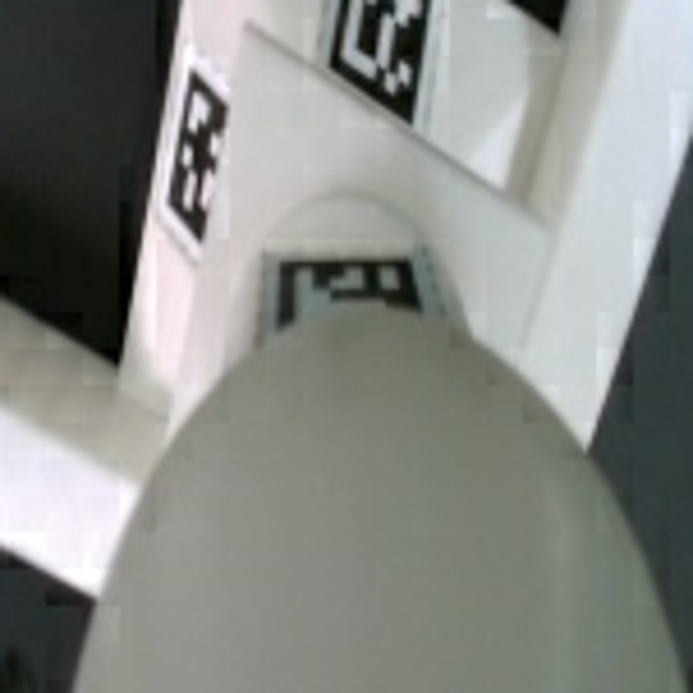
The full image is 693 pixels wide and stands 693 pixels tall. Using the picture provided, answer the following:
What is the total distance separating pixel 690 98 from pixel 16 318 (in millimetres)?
163

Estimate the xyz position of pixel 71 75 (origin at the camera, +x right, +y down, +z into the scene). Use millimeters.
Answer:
(-68, -38, 177)

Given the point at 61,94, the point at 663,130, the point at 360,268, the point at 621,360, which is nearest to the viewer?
the point at 360,268

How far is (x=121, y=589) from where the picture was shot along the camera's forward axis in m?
0.068

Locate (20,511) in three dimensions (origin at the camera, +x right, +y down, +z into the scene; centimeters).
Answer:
(-7.8, 2.2, 17.0)

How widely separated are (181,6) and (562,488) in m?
0.126

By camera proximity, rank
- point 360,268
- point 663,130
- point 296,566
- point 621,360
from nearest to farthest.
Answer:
1. point 296,566
2. point 360,268
3. point 663,130
4. point 621,360

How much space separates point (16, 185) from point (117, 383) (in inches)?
1.50

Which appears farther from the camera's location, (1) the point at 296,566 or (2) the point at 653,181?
(2) the point at 653,181

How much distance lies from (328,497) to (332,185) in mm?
60

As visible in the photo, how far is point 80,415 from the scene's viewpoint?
6.90 inches

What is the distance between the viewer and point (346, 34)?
0.522ft

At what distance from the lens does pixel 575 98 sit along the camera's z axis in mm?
166

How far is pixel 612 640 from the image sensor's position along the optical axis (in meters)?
0.066

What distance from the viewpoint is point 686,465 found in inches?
8.35

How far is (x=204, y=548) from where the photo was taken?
0.066 m

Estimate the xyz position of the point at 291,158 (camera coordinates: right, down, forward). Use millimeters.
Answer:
(-9, -18, 121)

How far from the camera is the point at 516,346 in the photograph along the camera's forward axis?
0.130m

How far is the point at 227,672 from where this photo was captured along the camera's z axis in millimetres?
64

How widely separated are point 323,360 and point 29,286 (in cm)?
14.9

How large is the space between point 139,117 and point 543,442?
0.138 metres

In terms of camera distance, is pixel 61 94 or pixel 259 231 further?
pixel 61 94
